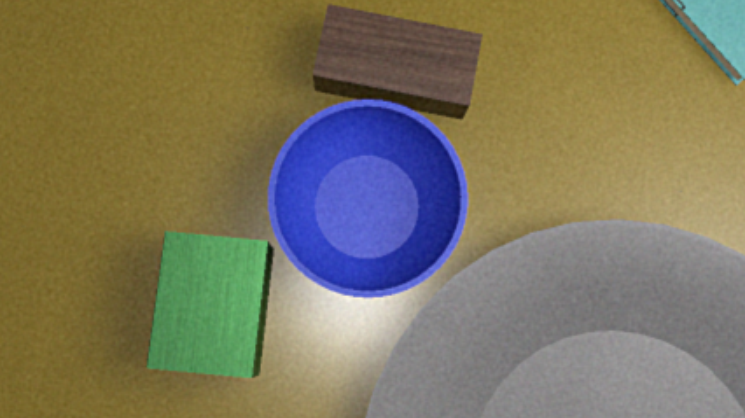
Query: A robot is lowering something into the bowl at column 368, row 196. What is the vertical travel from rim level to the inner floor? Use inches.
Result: 1.3
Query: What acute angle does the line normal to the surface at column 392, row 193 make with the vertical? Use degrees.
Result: 0
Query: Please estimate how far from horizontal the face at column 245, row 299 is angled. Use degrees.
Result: 0
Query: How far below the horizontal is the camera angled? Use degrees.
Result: 83
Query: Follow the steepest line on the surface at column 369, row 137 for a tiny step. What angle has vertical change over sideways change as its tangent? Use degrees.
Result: 49
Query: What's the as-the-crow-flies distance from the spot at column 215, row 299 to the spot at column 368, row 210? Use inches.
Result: 3.6
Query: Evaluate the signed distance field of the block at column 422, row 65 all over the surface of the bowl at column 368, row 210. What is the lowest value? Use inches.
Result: 0.3
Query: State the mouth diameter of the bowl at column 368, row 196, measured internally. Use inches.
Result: 3.4
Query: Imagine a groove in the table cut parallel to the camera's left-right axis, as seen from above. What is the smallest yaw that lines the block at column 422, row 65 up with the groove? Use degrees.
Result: 11
